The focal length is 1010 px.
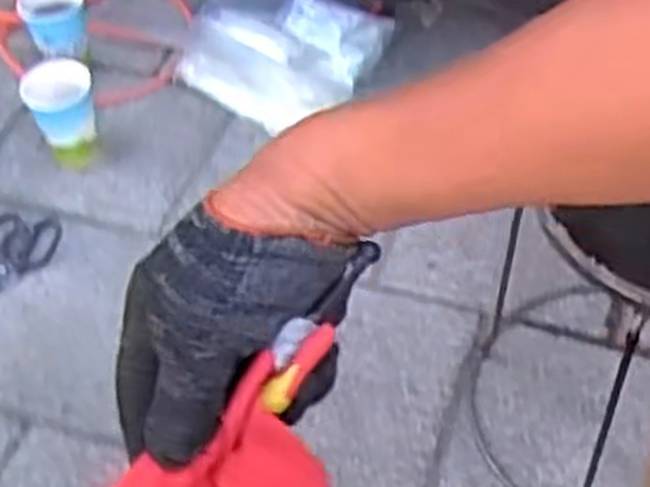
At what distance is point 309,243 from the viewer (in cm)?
42.8

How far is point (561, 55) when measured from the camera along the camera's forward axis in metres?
0.38

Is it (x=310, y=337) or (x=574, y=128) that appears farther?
(x=310, y=337)

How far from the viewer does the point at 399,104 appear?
0.42 metres

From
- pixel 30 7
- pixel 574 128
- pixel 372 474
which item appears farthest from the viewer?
pixel 30 7

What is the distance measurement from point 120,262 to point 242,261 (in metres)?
0.71

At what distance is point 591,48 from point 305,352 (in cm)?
17.0

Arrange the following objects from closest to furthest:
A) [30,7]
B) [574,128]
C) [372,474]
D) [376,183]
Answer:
[574,128]
[376,183]
[372,474]
[30,7]

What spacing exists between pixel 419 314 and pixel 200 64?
0.43 meters

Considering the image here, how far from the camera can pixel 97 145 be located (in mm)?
1216

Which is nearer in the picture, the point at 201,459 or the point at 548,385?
the point at 201,459

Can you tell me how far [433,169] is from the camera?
0.42 meters

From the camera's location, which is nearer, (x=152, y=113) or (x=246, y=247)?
(x=246, y=247)

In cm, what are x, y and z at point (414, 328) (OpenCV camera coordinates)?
(9.1, 8.6, 102.1)

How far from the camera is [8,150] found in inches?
47.88

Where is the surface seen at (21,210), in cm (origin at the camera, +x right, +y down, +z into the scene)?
(-33.6, -3.6, 114.9)

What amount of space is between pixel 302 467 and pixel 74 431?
592mm

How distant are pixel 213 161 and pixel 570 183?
2.697 feet

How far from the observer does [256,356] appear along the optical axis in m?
0.43

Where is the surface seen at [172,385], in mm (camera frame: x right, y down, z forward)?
(-63, 59, 426)

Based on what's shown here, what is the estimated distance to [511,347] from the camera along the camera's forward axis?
3.306 ft

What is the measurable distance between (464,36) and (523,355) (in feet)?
1.51

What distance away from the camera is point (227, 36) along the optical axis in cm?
124.8
